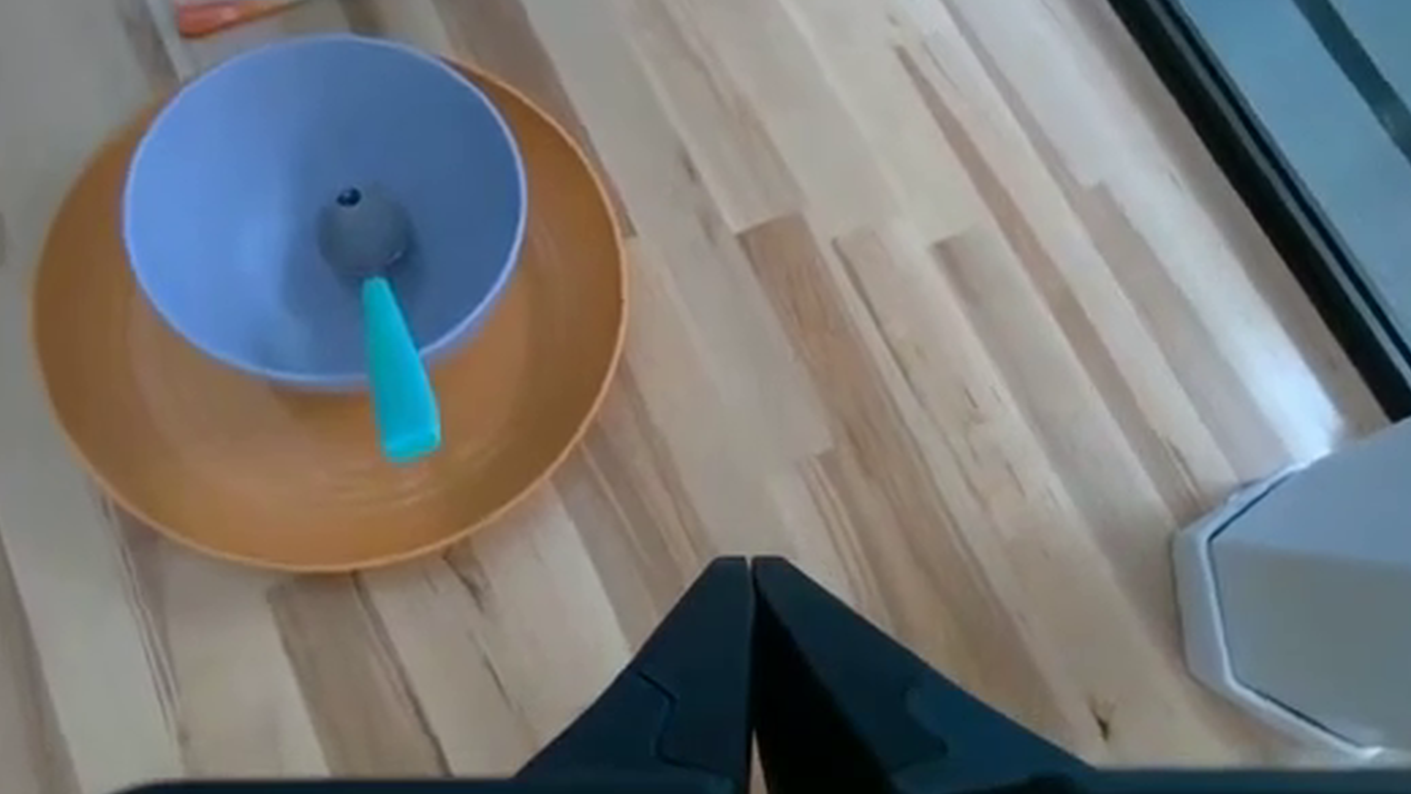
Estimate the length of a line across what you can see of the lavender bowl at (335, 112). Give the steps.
True span ≈ 15.0 cm
Edges: (139, 286), (512, 137)
Span in the image = sqrt((512 - 139)^2 + (286 - 137)^2) = 402 px
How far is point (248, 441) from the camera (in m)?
0.387
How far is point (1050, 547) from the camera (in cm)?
42.0
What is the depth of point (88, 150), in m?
0.418
